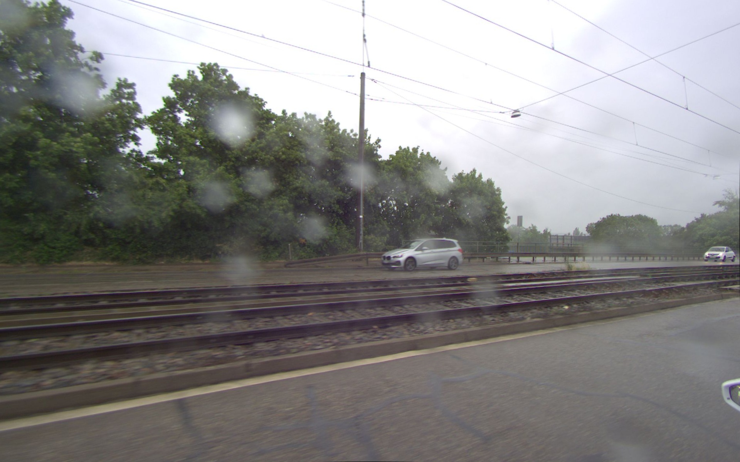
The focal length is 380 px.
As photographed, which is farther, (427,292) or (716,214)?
(716,214)

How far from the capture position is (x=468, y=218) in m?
32.7

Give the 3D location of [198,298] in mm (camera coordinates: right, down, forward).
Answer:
(-4007, 1430, 8727)

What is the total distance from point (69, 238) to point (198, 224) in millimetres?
5476

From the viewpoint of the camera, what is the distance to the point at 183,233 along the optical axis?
20.0 m

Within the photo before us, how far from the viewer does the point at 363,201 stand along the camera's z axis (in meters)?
27.0

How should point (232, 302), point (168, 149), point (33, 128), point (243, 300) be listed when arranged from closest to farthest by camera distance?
point (232, 302) → point (243, 300) → point (33, 128) → point (168, 149)

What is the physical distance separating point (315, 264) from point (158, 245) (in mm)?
7833

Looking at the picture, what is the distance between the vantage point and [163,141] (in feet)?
84.8

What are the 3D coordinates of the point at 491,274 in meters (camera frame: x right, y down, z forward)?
(4.67, 1.53, 14.94)

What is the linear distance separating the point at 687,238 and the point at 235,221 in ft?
300

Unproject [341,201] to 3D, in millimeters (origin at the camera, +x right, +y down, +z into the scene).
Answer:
(-2157, -2151, 26233)

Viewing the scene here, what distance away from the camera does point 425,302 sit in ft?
27.0

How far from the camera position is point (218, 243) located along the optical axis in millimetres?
21267

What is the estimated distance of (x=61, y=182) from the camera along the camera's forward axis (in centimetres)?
1850

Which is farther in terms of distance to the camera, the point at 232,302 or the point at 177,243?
the point at 177,243

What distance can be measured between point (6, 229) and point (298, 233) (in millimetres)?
13621

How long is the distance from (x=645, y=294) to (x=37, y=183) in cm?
2480

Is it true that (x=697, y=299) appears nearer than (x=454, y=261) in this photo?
Yes

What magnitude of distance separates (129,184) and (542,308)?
1995cm

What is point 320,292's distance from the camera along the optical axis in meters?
10.0

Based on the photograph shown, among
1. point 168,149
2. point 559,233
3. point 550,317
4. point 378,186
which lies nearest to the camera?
point 550,317

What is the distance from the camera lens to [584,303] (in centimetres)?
848
